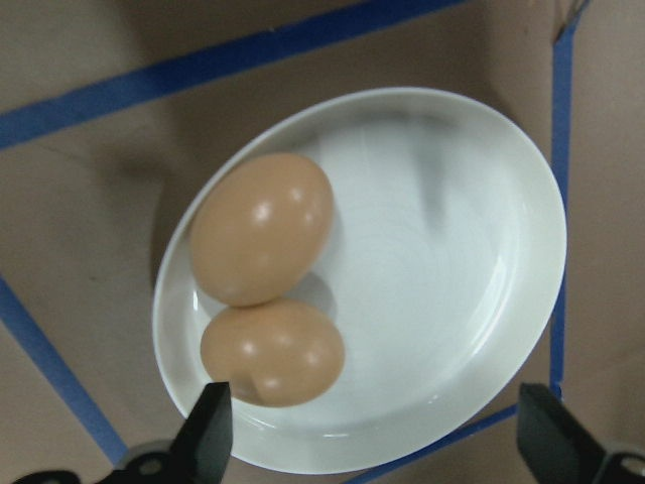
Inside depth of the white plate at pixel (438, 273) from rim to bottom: 15 millimetres
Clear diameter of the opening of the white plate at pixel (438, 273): 179 millimetres
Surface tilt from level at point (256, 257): 9°
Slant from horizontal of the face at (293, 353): 26°
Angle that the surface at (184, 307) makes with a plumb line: 66°
